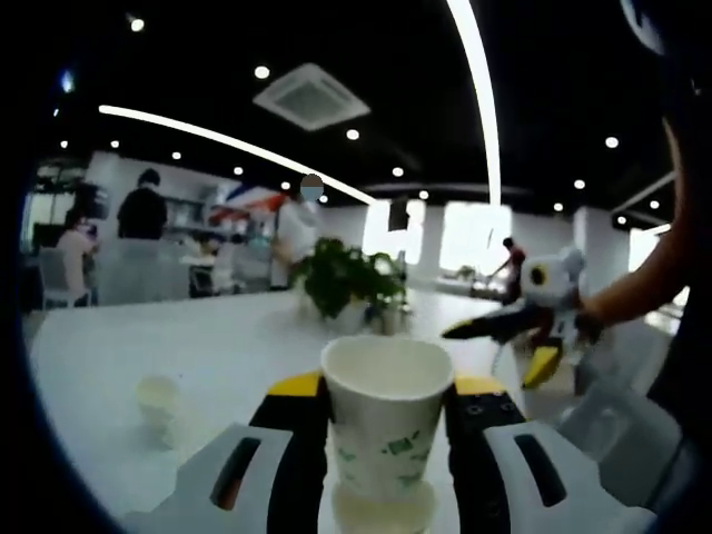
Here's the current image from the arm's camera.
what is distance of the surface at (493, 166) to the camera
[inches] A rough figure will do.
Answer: I'd say 114 in.
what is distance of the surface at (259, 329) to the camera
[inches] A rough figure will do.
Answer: I'd say 26 in.
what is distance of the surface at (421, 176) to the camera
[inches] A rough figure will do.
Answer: I'd say 185 in.
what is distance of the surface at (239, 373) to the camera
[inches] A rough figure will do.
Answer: I'd say 15 in.
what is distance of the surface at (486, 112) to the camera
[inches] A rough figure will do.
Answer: I'd say 68 in.
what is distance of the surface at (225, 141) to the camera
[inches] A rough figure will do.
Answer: I'd say 100 in.
